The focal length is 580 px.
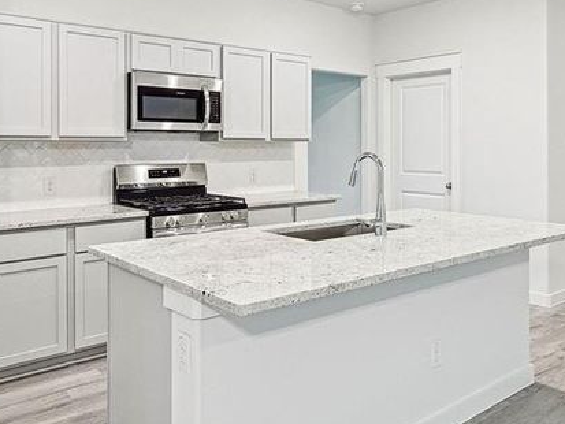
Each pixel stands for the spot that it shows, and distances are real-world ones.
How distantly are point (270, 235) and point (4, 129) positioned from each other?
1.98 m

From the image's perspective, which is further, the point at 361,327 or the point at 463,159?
the point at 463,159

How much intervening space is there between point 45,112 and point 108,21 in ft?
2.81

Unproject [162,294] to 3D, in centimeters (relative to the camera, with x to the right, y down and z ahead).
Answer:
(-42, 28, 209)

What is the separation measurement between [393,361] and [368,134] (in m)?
3.90

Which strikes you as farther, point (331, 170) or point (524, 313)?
point (331, 170)

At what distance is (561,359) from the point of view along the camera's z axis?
3.68 m

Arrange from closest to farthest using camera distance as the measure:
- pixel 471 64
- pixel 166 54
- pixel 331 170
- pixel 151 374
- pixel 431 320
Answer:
pixel 151 374, pixel 431 320, pixel 166 54, pixel 471 64, pixel 331 170

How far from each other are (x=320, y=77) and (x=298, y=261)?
4.89m

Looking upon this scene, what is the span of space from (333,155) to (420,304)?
4315 millimetres

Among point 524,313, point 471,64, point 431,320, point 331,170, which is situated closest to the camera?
point 431,320

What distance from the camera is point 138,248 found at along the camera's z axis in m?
2.41

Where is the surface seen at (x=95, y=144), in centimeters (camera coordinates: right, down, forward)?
(-136, -50, 421)

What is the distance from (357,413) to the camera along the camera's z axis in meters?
2.39

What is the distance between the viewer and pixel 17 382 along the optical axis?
3415 millimetres

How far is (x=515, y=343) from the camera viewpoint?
3.20m

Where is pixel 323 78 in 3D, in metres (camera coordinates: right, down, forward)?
(0.49, -1.59, 6.74)

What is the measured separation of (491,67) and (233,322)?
3937 mm

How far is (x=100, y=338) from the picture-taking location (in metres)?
3.72

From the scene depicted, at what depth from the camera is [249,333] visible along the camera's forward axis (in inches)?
78.1

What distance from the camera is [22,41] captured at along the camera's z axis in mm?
3640

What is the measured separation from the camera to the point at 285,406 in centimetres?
213
